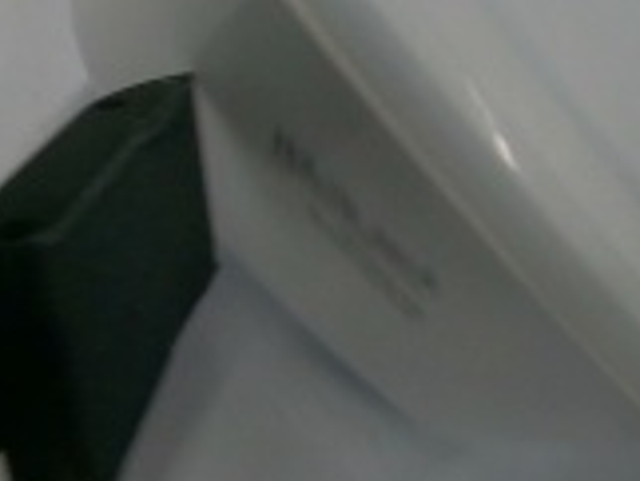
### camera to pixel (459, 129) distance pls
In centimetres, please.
Roughly 8.6 cm.

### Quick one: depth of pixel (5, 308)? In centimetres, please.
I'd say 7.7 cm.

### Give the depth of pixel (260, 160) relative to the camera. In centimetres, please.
The camera is 11.2 cm from pixel (260, 160).

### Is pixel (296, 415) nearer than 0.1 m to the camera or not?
no

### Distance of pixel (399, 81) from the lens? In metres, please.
Its depth is about 0.086 m.

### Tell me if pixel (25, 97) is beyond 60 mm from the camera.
yes

